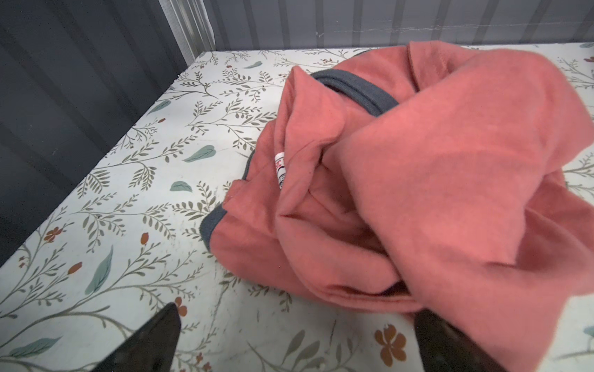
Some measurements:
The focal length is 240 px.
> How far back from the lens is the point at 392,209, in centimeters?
9 centimeters, roughly.
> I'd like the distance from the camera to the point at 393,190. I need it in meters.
That's 0.10 meters.
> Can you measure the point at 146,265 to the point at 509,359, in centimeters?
20 centimeters or so.
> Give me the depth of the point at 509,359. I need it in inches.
Its depth is about 3 inches.
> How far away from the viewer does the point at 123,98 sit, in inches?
Somewhere near 12 inches.
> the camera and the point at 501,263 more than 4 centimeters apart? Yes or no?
yes
